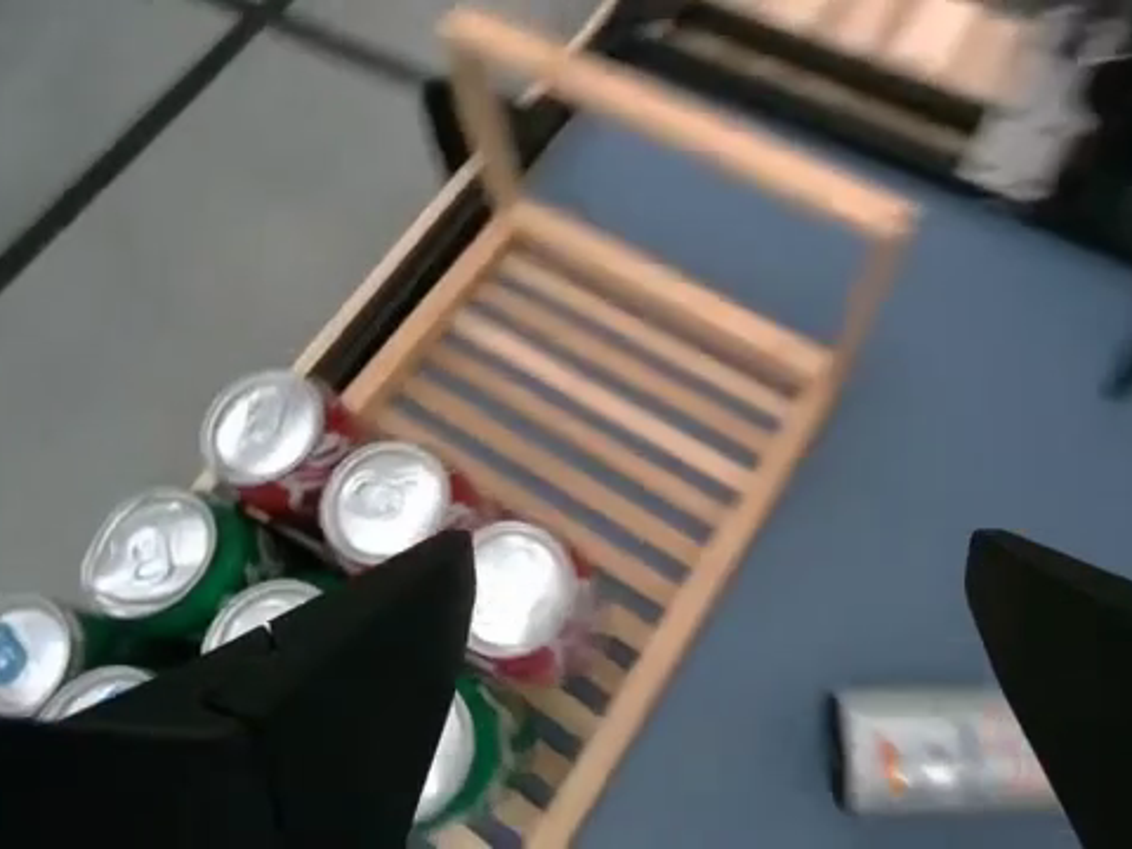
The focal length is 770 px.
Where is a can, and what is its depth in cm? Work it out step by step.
Pixel: (338, 510)
Edges: (322, 524), (455, 471)
Apparent span = √((455 - 322)² + (524 - 471)²) = 143 px
True span ≈ 6.0 cm
Distance from the camera = focal length · true span / apparent span = 770 · 6.0 / 143 = 32.3 cm
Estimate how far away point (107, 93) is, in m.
1.72
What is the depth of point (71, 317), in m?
1.47
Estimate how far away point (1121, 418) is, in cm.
46.8
